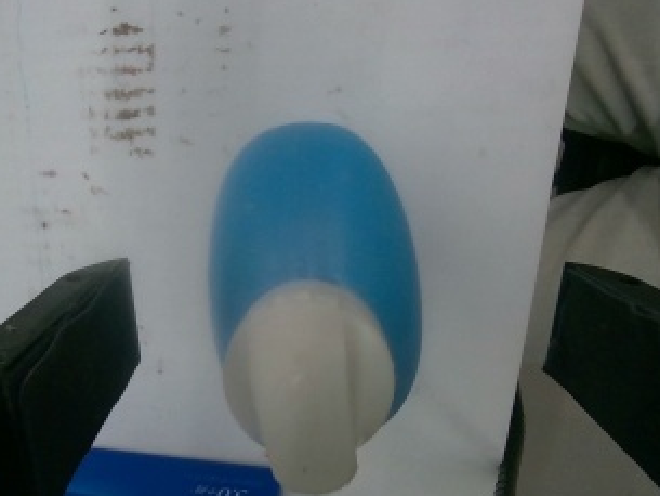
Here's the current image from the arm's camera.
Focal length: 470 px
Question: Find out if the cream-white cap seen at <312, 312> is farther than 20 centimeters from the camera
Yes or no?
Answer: No.

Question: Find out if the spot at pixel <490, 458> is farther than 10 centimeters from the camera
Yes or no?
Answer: Yes.

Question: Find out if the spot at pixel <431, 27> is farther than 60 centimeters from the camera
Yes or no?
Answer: No.

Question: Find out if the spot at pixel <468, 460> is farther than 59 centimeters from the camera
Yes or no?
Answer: No.

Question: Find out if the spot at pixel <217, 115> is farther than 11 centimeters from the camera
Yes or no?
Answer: Yes.

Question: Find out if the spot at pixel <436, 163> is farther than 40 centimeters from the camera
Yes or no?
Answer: No.

